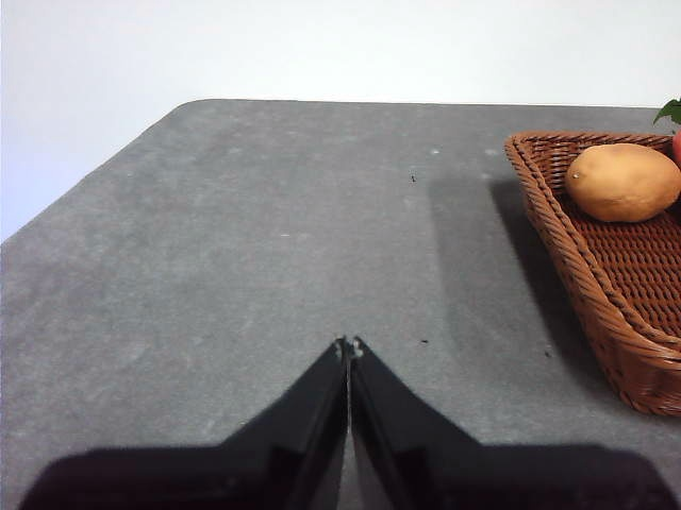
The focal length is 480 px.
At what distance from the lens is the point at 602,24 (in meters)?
0.65

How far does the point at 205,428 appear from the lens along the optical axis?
243mm

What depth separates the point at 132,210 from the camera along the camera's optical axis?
0.43m

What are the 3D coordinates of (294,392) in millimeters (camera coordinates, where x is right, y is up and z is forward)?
(-11, -28, 97)

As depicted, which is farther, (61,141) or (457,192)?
(61,141)

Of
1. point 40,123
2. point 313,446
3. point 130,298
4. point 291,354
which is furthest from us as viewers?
point 40,123

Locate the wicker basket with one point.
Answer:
(607,267)

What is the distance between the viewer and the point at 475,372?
27.6 cm

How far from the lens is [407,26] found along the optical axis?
665 mm

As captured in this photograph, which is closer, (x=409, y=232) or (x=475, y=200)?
(x=409, y=232)

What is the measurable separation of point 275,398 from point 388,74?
565mm

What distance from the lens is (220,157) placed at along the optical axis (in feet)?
1.77

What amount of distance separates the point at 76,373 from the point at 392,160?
37.1cm

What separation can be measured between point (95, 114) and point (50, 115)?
0.07 metres

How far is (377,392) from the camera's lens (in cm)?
9.7

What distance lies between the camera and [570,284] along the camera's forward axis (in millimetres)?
290

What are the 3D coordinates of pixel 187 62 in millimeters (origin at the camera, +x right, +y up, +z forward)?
(-235, 283, 709)

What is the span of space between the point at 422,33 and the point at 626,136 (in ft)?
1.13
